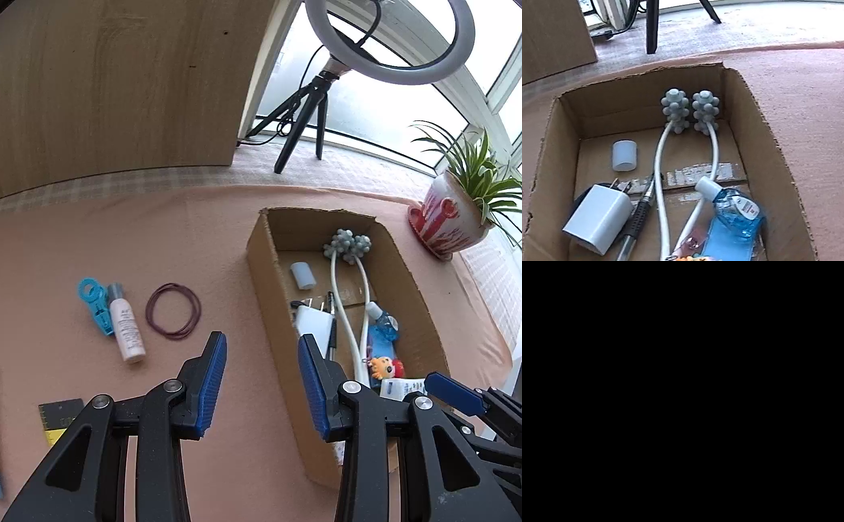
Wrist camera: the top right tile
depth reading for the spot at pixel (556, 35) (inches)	15.3
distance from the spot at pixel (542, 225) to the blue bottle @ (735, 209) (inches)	5.4
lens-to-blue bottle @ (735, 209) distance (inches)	8.0
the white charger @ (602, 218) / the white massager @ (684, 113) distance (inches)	4.8
